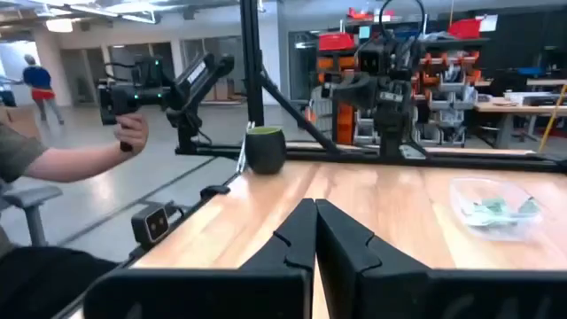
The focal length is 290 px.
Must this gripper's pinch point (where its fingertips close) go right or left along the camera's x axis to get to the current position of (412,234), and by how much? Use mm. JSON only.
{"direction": "right", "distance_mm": 182}

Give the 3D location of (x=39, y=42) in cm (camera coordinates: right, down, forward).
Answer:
(-423.2, -203.1, 489.6)

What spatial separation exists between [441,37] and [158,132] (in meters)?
4.608

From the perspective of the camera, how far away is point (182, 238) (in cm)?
44.7

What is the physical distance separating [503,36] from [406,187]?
4.596 m

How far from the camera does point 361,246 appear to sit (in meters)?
0.067

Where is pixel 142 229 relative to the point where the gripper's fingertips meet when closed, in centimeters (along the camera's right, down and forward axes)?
(-21.6, 8.0, 30.1)

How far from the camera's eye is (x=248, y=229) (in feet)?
1.536

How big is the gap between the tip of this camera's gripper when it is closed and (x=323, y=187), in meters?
0.510

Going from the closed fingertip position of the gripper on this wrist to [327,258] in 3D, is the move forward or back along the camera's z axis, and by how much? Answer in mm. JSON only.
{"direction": "back", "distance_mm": 26}

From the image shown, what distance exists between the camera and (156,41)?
17.708 ft

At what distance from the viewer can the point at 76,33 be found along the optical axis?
5115mm

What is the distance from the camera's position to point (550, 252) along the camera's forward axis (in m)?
0.378

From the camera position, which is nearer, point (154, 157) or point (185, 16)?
point (154, 157)

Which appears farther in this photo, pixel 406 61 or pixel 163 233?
pixel 406 61

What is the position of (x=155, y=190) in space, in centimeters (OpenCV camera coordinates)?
(-125.4, 28.4, 277.0)

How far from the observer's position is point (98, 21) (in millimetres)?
5173

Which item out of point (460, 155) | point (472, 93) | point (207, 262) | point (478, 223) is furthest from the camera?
point (472, 93)

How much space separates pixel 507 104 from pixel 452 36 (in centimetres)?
62.9

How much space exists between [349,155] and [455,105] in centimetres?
163.7

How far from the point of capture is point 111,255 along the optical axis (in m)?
1.786

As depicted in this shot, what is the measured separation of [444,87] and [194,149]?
1863 mm

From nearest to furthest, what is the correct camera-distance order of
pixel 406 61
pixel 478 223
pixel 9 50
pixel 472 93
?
1. pixel 478 223
2. pixel 406 61
3. pixel 472 93
4. pixel 9 50

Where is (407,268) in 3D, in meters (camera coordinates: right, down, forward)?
(0.025, 0.022, 0.058)

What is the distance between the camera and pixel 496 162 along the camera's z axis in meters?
0.663

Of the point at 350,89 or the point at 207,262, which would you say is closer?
the point at 207,262

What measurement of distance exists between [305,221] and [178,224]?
455 mm
